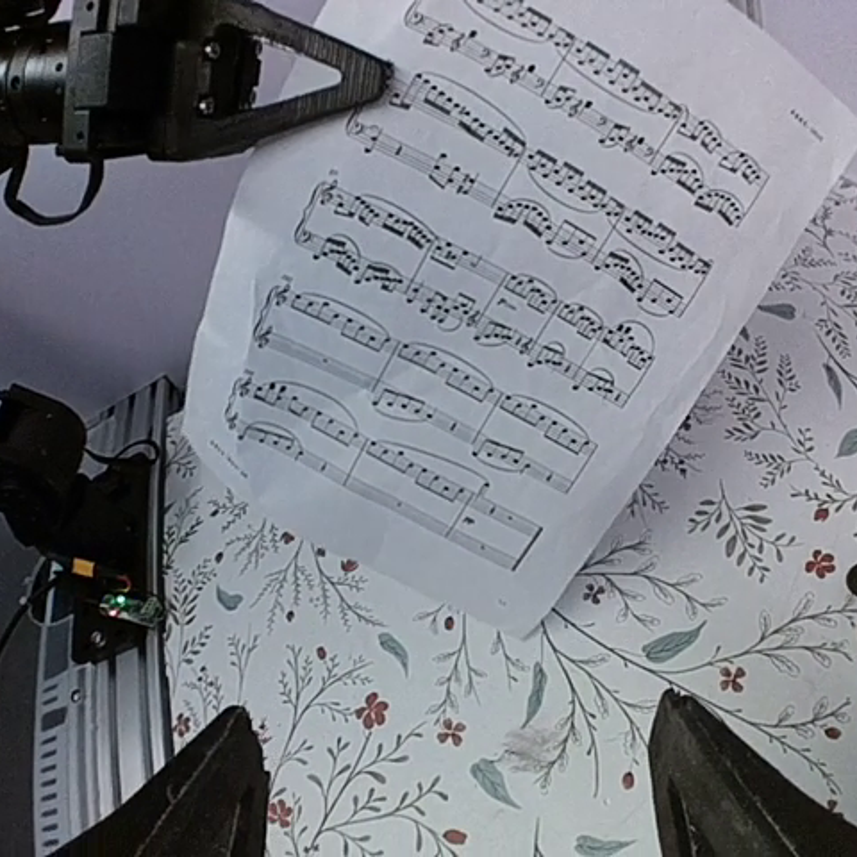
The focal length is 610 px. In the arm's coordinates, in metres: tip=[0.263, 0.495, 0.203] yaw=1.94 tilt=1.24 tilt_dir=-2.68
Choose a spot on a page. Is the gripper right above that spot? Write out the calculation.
Page: at (490, 277)
Where the gripper would land: (583, 836)
Error right in the picture ≈ 0.010 m, after correcting for the viewing angle (in raw pixels, the point is left of the landing spot)
Error up in the picture ≈ 0.167 m
Picture right, in the arm's axes = (cos(yaw), sin(yaw)) = (cos(1.94), sin(1.94)) = (-0.361, 0.933)
Picture up, in the arm's axes = (-sin(yaw), cos(yaw)) = (-0.933, -0.361)
Move = error right × picture right + error up × picture up = 0.010 × (-0.361, 0.933) + 0.167 × (-0.933, -0.361) = (-0.159, -0.051) m
New position = tip + move = (0.263, 0.495) + (-0.159, -0.051) = (0.104, 0.444) m
Length of the move = √((-0.159)² + (-0.051)²) = 0.167 m
Lined up (within 0.02 m)? 0.167 ≥ 0.02, so no
